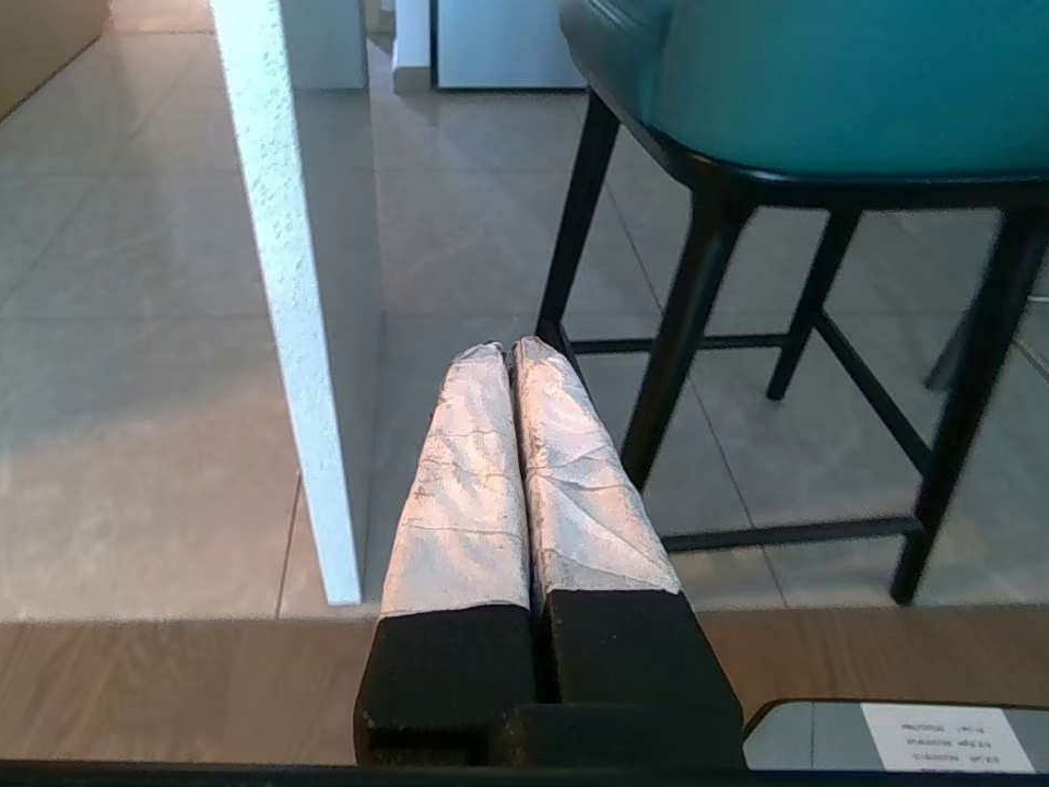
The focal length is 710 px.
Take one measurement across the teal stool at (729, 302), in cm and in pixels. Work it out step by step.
Physical size ≈ 51.3 cm
Edge pixels: (542, 302), (1026, 302)
Size in pixels = 1026 − 542 = 484 px
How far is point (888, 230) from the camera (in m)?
1.55
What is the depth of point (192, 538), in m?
0.92
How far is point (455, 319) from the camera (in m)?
1.30
